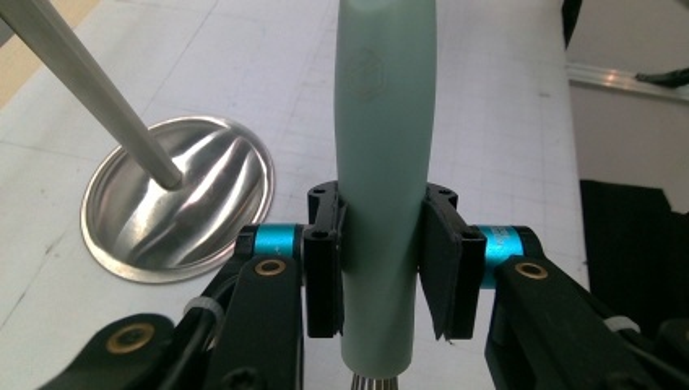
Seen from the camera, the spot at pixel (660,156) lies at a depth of 38 inches.
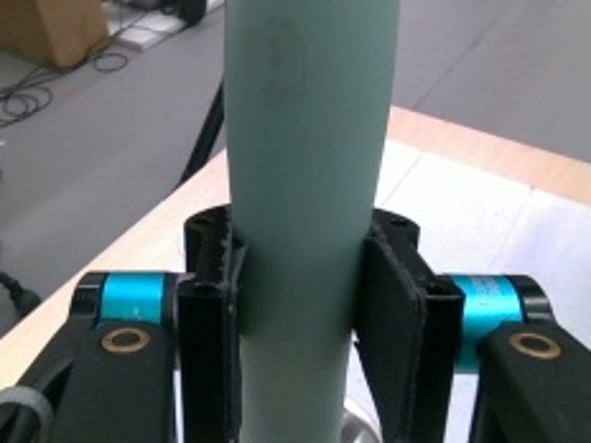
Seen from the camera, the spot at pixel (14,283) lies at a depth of 49 inches.
